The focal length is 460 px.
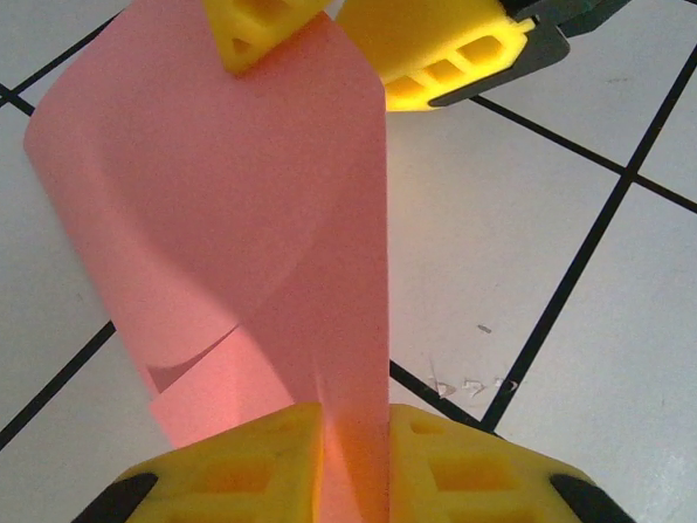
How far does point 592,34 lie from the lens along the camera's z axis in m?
0.182

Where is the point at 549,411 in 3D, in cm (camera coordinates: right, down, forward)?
(5.3, 3.9, 12.1)

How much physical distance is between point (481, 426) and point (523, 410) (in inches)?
0.48

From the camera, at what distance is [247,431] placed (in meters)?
0.078

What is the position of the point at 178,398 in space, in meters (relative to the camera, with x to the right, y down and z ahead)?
(-0.045, 0.036, 0.121)

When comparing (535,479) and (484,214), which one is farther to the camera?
(484,214)

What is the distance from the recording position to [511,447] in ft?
0.238

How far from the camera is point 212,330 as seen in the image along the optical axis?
0.121 metres

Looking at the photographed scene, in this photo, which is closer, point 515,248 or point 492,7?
point 492,7

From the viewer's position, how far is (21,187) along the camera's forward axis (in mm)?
153

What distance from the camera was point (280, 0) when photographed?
0.094 metres

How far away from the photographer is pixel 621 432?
4.68 inches

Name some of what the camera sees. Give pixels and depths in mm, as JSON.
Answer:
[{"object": "paper", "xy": [229, 208], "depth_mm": 119}]

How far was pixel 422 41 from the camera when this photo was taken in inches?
4.27

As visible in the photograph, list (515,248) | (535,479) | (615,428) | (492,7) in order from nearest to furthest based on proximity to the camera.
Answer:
(535,479) < (492,7) < (615,428) < (515,248)

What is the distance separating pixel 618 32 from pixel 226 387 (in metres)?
0.197

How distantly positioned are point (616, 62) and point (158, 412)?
0.199m

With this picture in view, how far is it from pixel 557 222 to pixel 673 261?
0.116 feet
